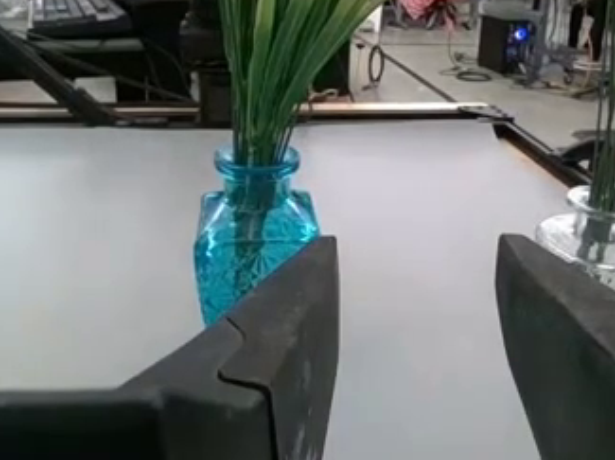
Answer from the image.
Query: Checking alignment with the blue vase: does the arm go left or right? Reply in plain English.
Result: The blue vase is positioned to the gripper's left.
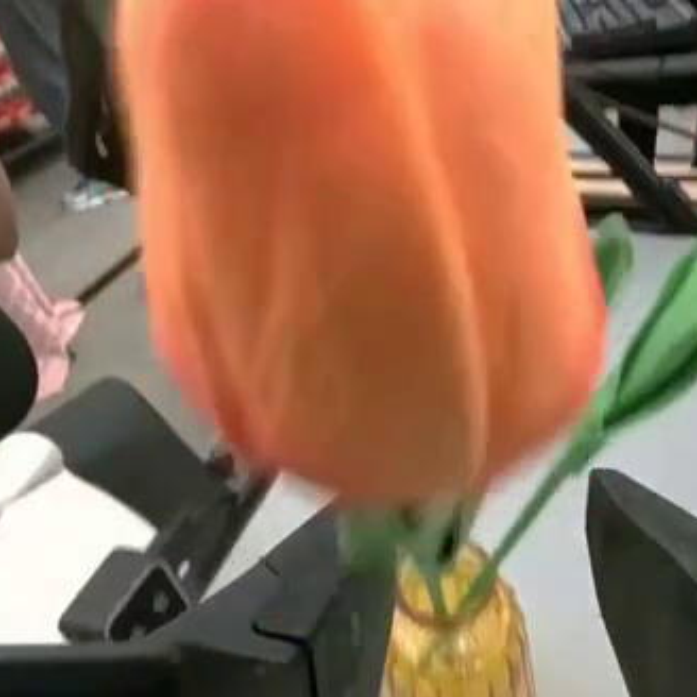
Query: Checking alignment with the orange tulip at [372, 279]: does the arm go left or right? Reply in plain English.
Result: The orange tulip at [372, 279] is positioned to the gripper's left.
